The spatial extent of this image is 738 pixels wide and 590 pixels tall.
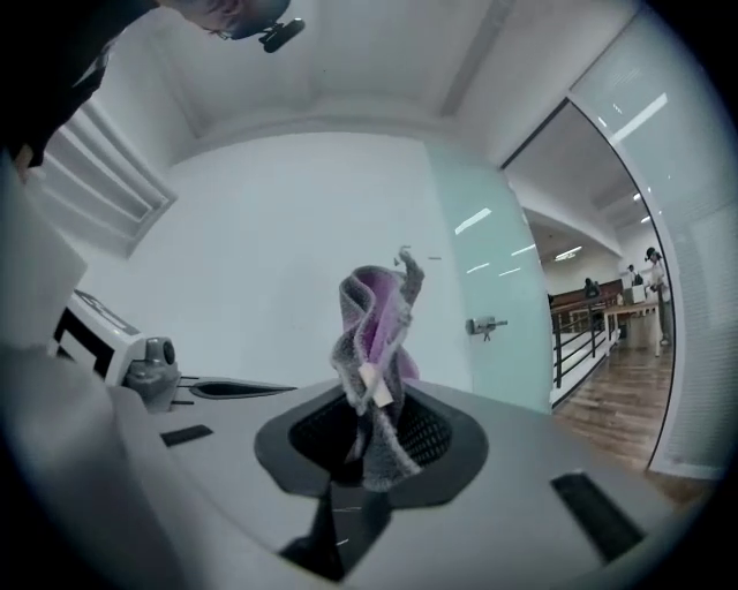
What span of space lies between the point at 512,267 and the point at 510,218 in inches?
16.99

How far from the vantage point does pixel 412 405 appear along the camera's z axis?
77 millimetres

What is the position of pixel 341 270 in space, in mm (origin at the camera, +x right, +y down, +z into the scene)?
(-156, -119, 880)

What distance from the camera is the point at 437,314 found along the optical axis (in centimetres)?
90.5

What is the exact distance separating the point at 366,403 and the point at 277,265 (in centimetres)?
91.5

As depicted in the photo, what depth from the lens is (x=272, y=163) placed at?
912 millimetres

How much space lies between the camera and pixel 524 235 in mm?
1081

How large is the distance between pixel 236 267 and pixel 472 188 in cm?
165.5

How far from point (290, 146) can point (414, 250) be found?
115.3cm

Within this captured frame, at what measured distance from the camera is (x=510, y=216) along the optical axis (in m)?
1.095

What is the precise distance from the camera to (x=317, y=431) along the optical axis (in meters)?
0.067

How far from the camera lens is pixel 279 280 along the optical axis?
81.9cm

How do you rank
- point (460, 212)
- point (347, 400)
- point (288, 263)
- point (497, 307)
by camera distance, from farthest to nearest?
point (460, 212), point (497, 307), point (288, 263), point (347, 400)

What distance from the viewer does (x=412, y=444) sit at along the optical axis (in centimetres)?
7.6

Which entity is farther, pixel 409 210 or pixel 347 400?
pixel 409 210

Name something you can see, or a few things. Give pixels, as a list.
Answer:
- cloth [375,328]

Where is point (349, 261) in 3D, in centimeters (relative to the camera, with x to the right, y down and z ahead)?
(-11.7, -17.0, 89.6)
